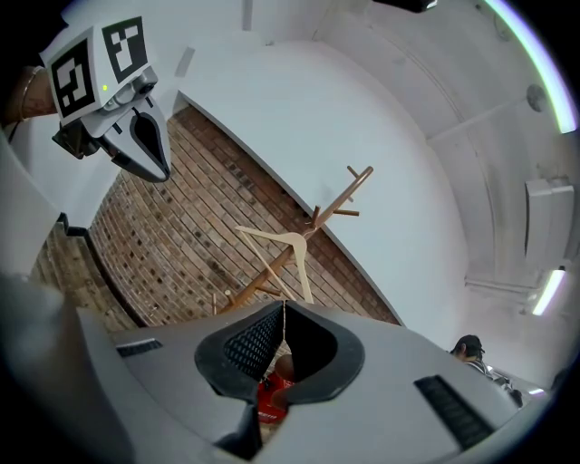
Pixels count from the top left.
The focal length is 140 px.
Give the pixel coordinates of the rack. column 331, row 209
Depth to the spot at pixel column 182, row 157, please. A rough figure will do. 67 centimetres
